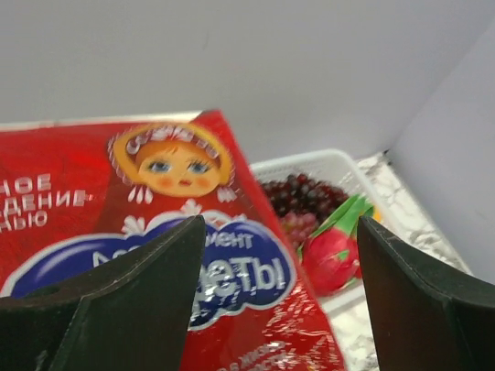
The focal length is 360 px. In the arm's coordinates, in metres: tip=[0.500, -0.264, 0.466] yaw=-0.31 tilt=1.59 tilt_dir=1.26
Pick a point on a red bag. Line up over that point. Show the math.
Red bag: pixel (90, 191)
Spot straight below the gripper: (253, 276)
Gap right in the image: about -0.088 m
Gap up in the image: about 0.034 m
Image right, in the arm's axes = (cos(yaw), sin(yaw)) = (cos(-0.31), sin(-0.31)) = (0.952, -0.305)
Image up, in the arm's axes = (-sin(yaw), cos(yaw)) = (0.305, 0.952)
Move = gap right * image right + gap up * image up = -0.088 * (0.952, -0.305) + 0.034 * (0.305, 0.952) = (-0.073, 0.059) m
Target = tip + move = (0.500, -0.264) + (-0.073, 0.059) = (0.427, -0.205) m
Length of the move = sqrt((-0.073)^2 + 0.059^2) = 0.094 m
Lined up to begin with (within 0.02 m)? 0.094 >= 0.02, so no
